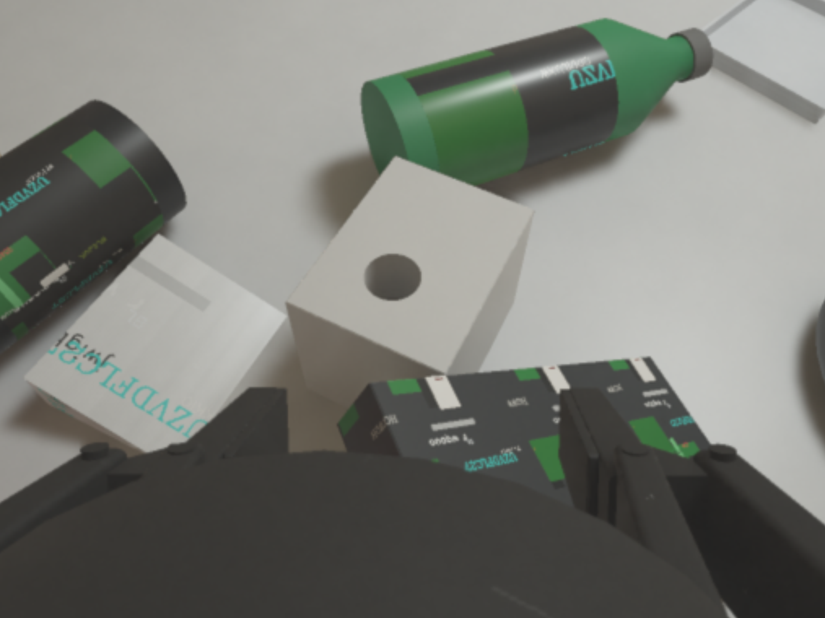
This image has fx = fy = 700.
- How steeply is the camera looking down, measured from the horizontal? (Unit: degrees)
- approximately 58°
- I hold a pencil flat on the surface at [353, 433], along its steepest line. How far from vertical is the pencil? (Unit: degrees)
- approximately 31°
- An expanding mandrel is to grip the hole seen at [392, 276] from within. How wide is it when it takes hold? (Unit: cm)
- approximately 2.2 centimeters
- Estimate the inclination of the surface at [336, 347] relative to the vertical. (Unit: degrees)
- approximately 0°
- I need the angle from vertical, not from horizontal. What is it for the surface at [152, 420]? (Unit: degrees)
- approximately 69°
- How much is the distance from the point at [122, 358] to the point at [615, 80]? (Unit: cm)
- approximately 27.5 centimeters
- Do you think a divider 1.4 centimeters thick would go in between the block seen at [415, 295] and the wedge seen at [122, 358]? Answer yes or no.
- yes
